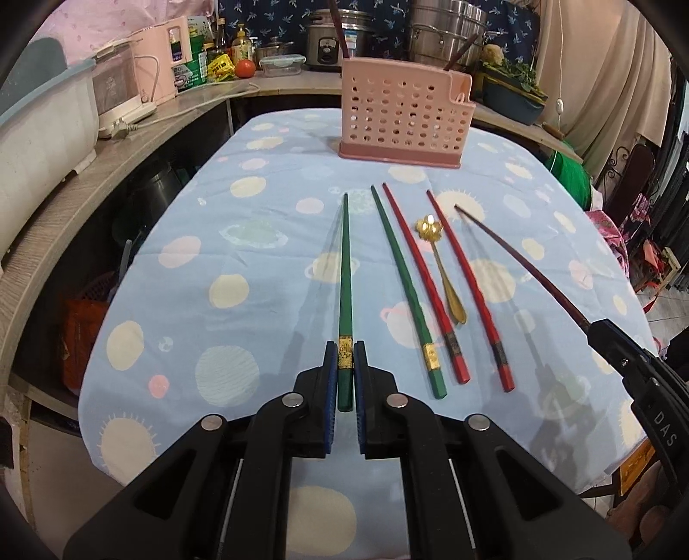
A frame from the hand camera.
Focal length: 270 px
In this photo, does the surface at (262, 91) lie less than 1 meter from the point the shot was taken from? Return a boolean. true
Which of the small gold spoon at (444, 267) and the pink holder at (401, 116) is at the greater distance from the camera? It would be the pink holder.
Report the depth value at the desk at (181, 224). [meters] It's 0.251 meters away.
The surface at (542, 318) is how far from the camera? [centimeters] 19.5 centimeters or so.
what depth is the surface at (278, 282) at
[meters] 0.209 meters or so.
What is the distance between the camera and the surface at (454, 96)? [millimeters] 304 millimeters from the camera.
